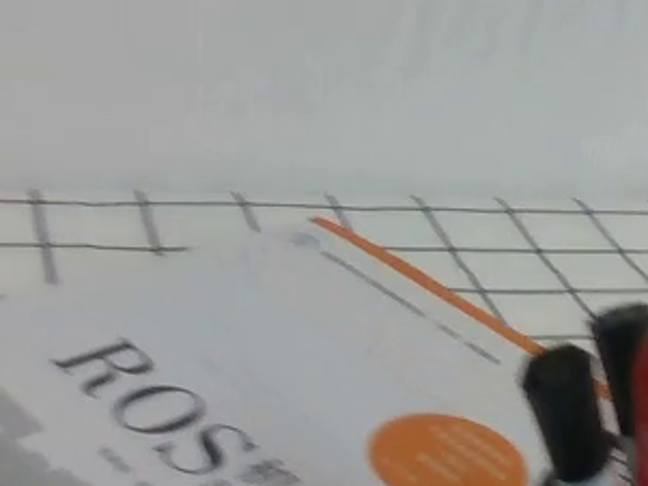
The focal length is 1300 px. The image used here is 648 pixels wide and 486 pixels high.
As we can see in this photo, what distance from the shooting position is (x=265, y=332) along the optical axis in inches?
17.84

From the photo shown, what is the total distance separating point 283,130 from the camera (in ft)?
2.112

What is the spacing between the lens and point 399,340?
1.517 feet

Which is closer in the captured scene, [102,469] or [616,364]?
[616,364]

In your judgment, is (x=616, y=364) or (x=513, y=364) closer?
(x=616, y=364)

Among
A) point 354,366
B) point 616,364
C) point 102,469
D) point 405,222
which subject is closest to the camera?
point 616,364

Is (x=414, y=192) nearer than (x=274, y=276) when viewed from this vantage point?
No

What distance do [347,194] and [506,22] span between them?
118 millimetres

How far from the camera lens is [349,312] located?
476 millimetres

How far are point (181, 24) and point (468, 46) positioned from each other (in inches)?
5.71

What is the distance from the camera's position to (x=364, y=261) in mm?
515

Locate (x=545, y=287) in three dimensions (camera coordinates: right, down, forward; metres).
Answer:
(0.105, 0.021, 0.613)

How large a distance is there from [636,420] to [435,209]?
1.258ft

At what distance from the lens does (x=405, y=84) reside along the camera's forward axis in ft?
2.137

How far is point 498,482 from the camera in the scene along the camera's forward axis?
39.5cm

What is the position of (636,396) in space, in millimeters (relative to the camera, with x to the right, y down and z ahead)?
(71, 35, 291)

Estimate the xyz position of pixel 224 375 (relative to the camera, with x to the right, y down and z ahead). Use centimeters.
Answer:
(-3.2, 4.3, 42.3)

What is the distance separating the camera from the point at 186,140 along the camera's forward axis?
63.1cm

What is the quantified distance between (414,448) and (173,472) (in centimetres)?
7.8

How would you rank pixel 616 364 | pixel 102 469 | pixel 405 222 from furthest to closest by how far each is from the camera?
pixel 405 222, pixel 102 469, pixel 616 364

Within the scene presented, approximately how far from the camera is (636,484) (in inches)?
11.55

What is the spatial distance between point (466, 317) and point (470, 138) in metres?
0.211

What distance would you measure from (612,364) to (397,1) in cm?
35.8
